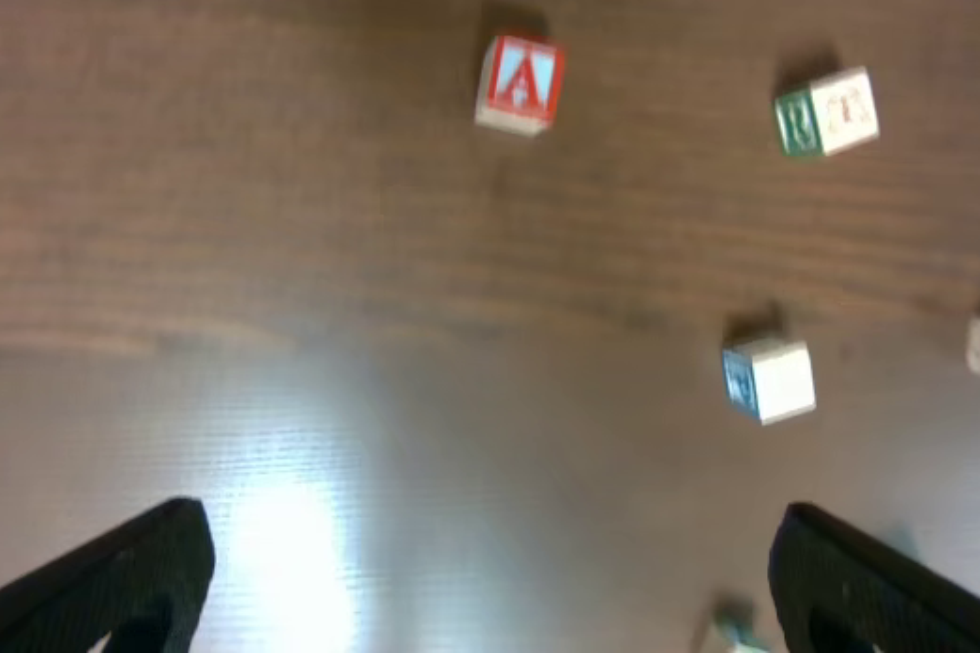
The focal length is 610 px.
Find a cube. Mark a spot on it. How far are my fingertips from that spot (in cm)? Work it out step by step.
Where the fingertips would meet: pixel (479, 531), depth: about 9.5 cm
Cube: pixel (826, 115), depth: about 27.9 cm
Forward = object depth - fingertip depth = 27.9 - 9.5 = 18.4 cm
Right of the fingertips: about 15.8 cm
Down from the fingertips: about -12.5 cm
Distance = sqrt(forward^2 + right^2 + down^2) = sqrt(18.4^2 + 15.8^2 + (-12.5)^2) = 27.3 cm
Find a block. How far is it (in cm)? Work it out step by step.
Location: (525, 63)
Edge pixels: (483, 78), (558, 93)
Span in the image = sqrt((558 - 483)^2 + (93 - 78)^2) = 76 px
Real span: about 3.2 cm
Distance from the camera = focal length * real span / span in the image = 610 * 3.2 / 76 = 25.7 cm
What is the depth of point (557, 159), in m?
0.291
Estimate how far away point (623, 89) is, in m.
0.291
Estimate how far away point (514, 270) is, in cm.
29.5
